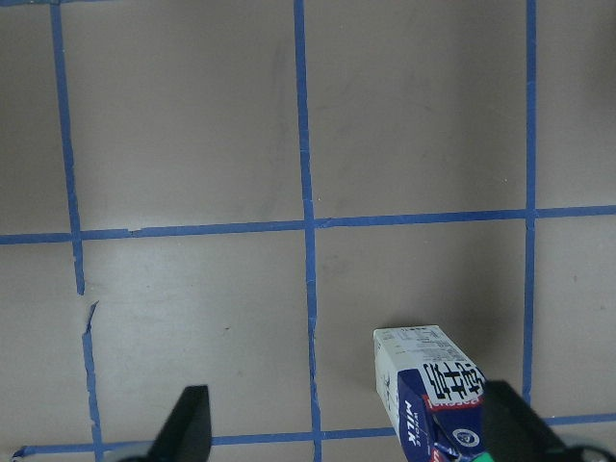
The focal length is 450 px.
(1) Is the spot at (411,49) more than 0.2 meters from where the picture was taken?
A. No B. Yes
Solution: B
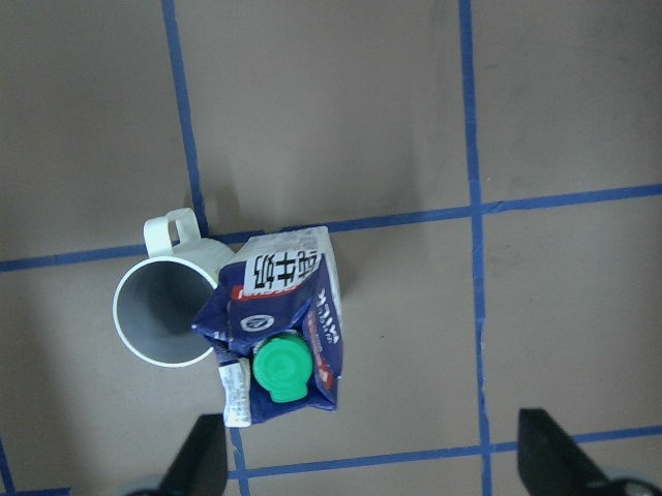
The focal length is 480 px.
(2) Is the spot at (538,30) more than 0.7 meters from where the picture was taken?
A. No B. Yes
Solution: A
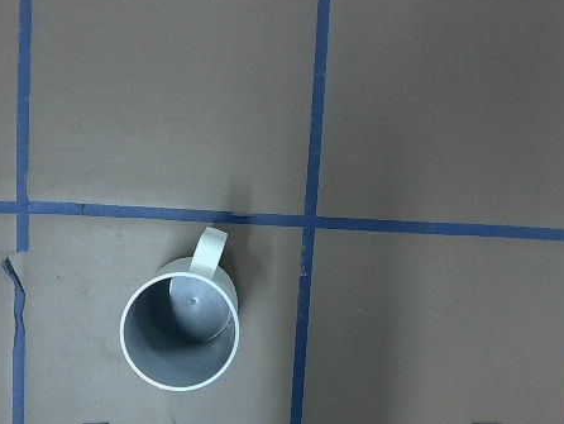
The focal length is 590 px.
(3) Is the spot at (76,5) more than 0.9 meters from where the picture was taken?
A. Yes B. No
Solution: B
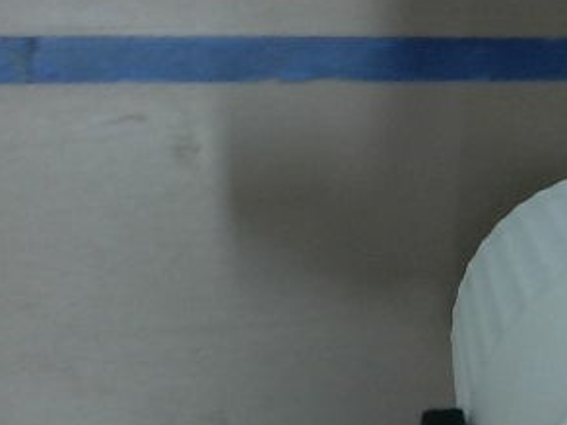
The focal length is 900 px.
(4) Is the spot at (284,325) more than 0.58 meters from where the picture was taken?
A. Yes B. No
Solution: B
